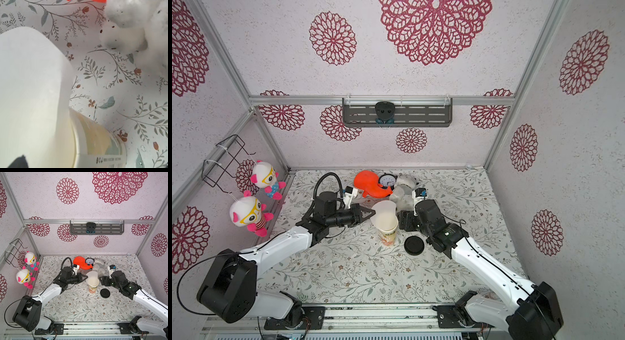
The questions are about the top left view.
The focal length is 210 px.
Identify whichever of the spot at pixel (15, 25) and the paper @ (11, 96) lies farther from the camera. Reply in plain English. Probably the spot at pixel (15, 25).
does the spot at pixel (134, 59) sit closer to the lens than the spot at pixel (50, 19) does
(yes/no) Yes.
Measure how far the paper @ (11, 96) and the spot at pixel (50, 19) are from each other. Reply in plain English. About 30.9 centimeters.
Which is nearer in depth, the spot at pixel (116, 43) or the spot at pixel (92, 5)? Reply in plain English. The spot at pixel (116, 43) is nearer.
Do you think the spot at pixel (134, 138) or the spot at pixel (108, 149) is closer to the camera? Reply in plain English. Should be the spot at pixel (108, 149).
